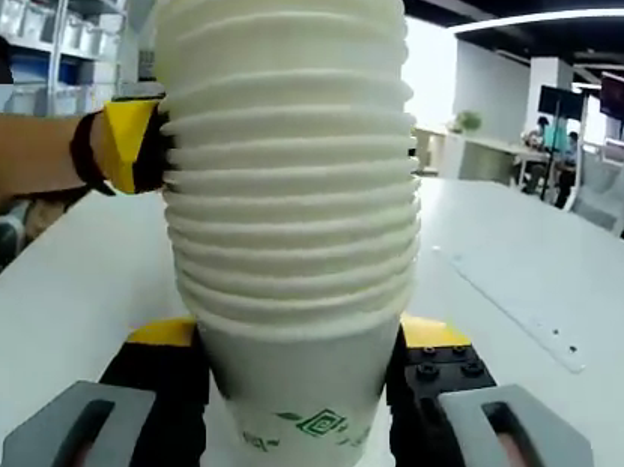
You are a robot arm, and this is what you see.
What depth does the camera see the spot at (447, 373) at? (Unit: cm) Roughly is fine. about 8 cm
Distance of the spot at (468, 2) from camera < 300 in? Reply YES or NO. YES
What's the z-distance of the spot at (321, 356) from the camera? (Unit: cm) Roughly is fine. about 7 cm
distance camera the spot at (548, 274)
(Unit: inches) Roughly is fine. about 15 in
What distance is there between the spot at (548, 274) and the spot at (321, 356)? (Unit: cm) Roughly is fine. about 49 cm
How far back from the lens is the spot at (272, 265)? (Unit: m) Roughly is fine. about 0.06 m
